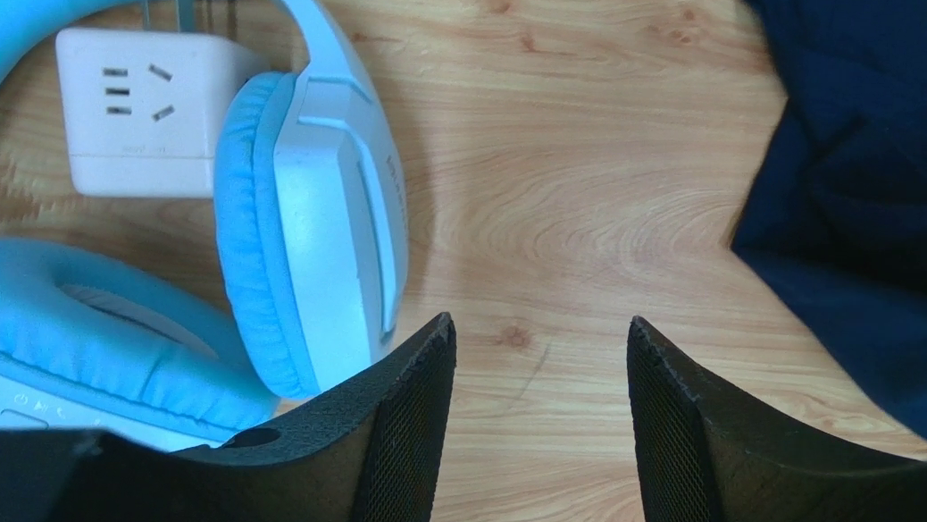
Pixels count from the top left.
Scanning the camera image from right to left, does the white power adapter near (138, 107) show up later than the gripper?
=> Yes.
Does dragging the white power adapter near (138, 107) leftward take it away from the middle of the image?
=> Yes.
